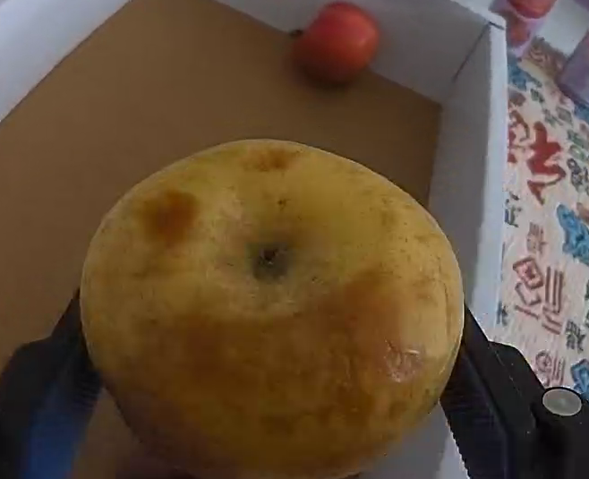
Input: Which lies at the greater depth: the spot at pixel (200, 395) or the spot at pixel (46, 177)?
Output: the spot at pixel (46, 177)
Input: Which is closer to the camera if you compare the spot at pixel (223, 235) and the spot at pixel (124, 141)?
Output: the spot at pixel (223, 235)
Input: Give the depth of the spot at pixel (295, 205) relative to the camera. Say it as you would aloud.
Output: nine centimetres
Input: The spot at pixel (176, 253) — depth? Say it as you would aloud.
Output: nine centimetres
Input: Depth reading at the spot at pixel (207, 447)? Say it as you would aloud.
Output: eight centimetres
